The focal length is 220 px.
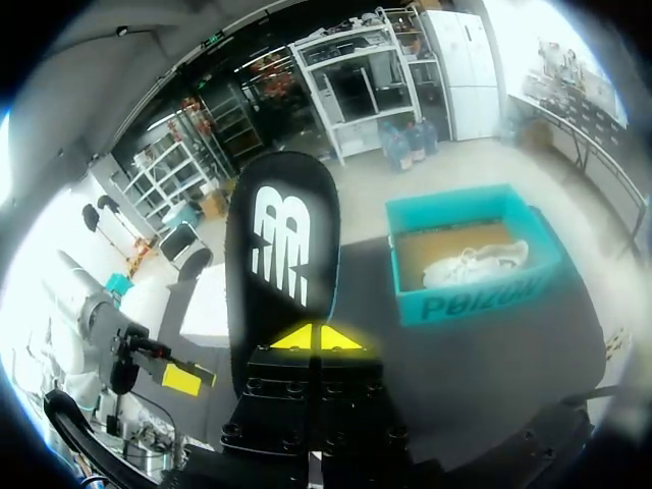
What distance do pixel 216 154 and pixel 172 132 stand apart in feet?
2.756

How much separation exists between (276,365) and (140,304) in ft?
3.664

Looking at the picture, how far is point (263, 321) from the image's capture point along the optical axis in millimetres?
123

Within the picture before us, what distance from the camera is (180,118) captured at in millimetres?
2136

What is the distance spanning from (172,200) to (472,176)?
4689 mm

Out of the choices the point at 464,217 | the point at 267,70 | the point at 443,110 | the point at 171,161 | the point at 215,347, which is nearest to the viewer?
the point at 464,217

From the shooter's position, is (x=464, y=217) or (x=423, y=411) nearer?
(x=423, y=411)

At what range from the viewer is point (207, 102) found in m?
2.642

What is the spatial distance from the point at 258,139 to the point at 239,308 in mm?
4998

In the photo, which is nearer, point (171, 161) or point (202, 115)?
point (202, 115)

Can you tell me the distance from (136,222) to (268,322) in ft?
16.939

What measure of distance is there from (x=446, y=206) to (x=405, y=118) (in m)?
2.381

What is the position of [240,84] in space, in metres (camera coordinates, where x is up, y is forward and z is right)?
(2.487, 2.463, -1.205)

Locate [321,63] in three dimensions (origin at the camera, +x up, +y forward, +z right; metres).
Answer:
(2.084, 1.814, 0.025)

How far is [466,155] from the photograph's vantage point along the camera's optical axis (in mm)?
2001

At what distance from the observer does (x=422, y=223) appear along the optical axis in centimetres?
58.1

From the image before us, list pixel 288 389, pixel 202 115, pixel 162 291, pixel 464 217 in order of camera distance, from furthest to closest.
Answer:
pixel 202 115, pixel 162 291, pixel 464 217, pixel 288 389

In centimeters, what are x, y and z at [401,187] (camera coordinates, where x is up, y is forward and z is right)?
(58.9, 203.1, 84.3)

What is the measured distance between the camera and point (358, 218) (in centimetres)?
196.9

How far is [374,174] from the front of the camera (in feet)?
7.766

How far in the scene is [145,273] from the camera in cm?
310.5

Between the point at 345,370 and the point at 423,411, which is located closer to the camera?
the point at 345,370

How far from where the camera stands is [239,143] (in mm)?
4353
